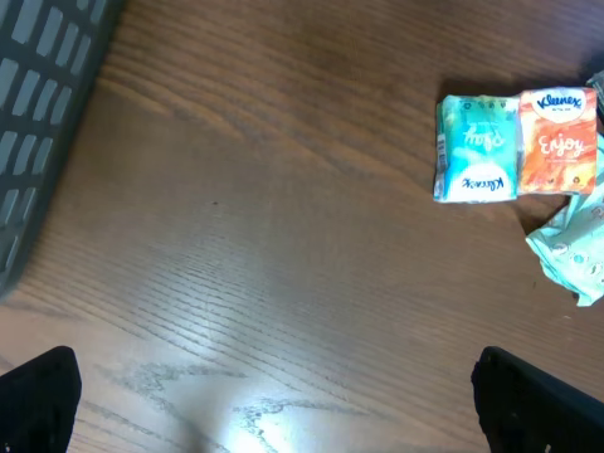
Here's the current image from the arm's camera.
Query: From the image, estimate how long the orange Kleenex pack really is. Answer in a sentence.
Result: Lengthwise, the orange Kleenex pack comes in at around 7.3 cm.
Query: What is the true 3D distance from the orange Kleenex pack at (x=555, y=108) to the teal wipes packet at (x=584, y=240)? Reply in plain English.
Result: Straight-line distance, the orange Kleenex pack at (x=555, y=108) to the teal wipes packet at (x=584, y=240): 9.4 cm.
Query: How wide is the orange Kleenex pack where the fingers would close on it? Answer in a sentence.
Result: Edge to edge, the orange Kleenex pack spans 5.0 cm.
